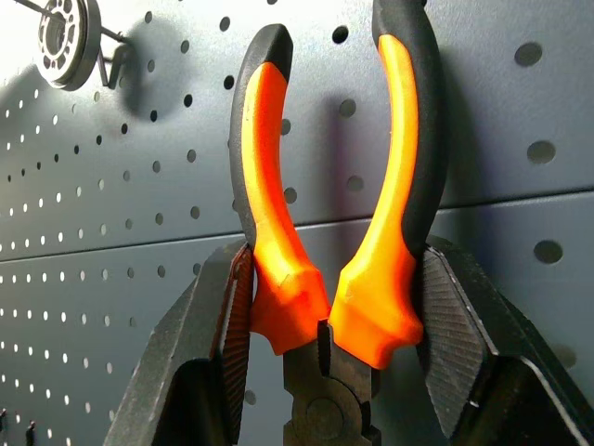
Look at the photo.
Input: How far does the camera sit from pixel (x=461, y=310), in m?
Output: approximately 0.067 meters
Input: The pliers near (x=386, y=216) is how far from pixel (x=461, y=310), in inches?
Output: approximately 1.0 inches
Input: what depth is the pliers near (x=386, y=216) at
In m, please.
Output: approximately 0.080 meters
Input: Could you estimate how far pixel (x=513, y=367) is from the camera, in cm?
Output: approximately 5.8 centimeters
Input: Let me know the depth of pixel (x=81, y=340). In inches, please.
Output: approximately 8.0 inches
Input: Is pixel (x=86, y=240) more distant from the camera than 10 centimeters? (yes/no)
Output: yes
